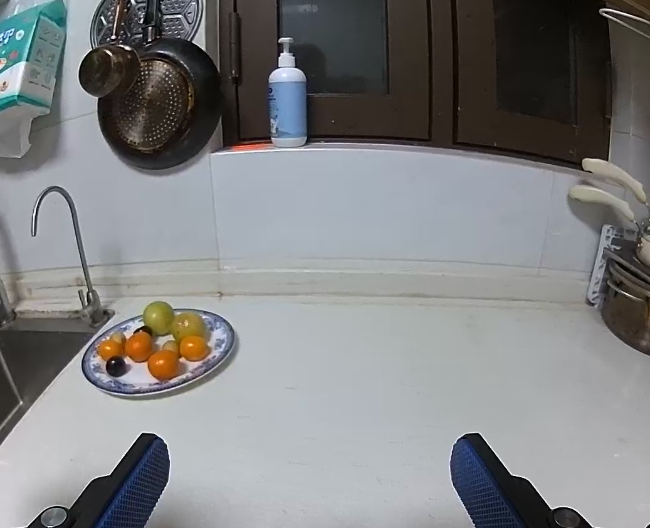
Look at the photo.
the point at (425, 267) range from camera:
65.0 cm
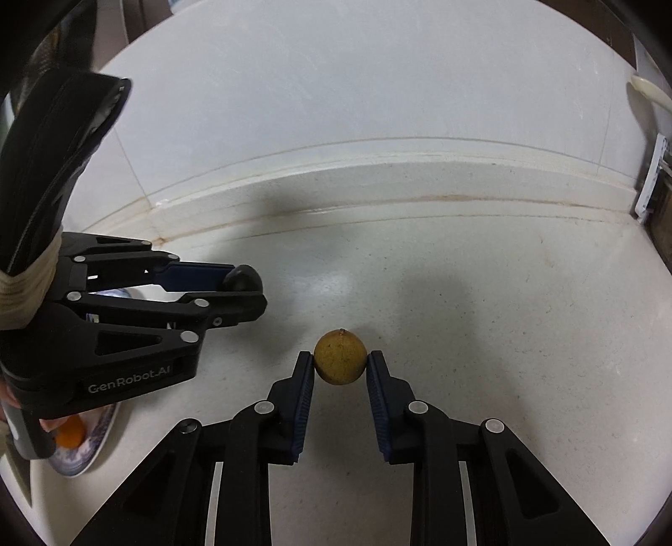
the point at (160, 308) range from camera:
8.3 cm
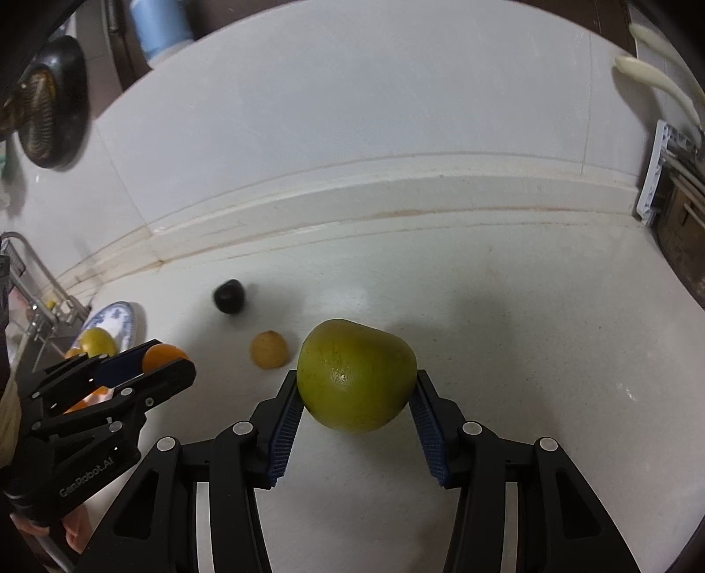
the point at (219, 291) range from camera:
21.2 cm
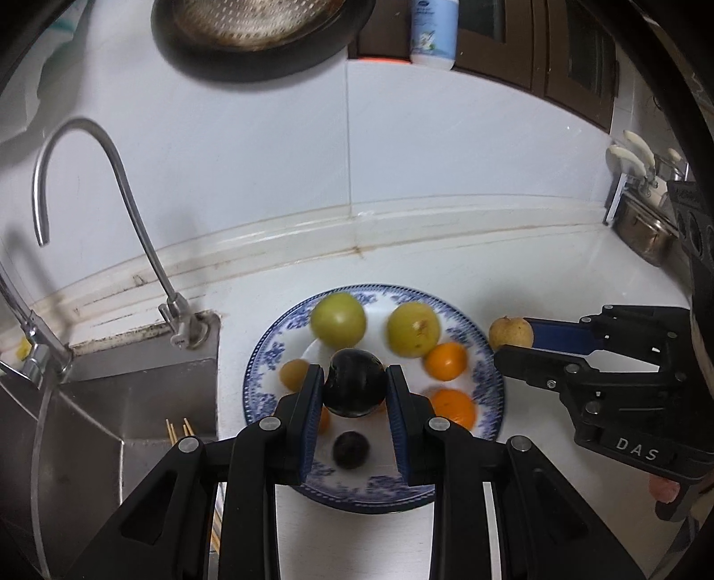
the point at (538, 234) range from camera:
41.1 cm
